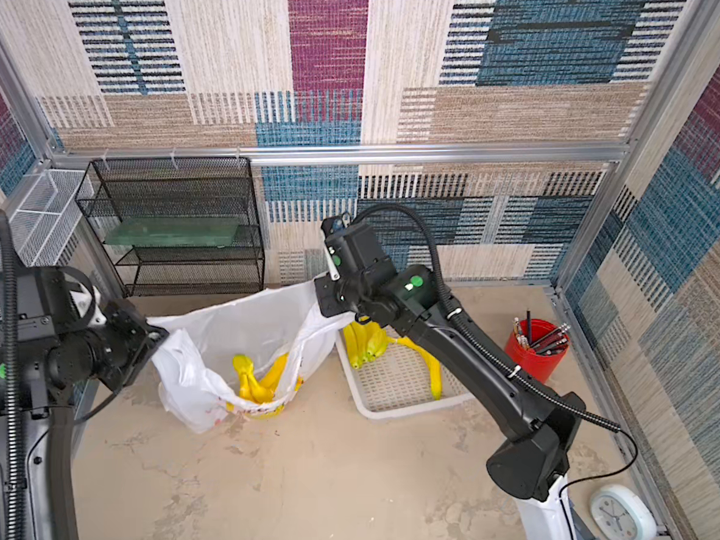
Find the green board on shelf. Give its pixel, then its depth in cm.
(129, 231), 100.5 cm
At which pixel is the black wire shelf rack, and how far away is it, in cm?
(196, 220), 110.1 cm
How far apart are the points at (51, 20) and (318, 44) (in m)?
0.447
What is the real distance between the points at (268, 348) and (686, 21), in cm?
96.5
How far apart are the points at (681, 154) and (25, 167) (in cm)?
124.4
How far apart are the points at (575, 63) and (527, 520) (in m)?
0.801
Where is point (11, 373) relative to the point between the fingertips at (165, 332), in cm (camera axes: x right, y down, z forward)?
-3.9, 3.5, -26.4
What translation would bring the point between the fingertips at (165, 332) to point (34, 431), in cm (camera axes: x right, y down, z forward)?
-1.5, 8.2, -27.2
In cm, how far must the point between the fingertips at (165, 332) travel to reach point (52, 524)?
31.7
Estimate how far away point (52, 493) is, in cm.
38.7
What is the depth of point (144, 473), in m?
0.916
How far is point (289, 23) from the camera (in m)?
0.780
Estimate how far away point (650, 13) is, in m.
0.785
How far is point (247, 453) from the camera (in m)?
0.945
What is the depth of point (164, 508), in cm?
87.1
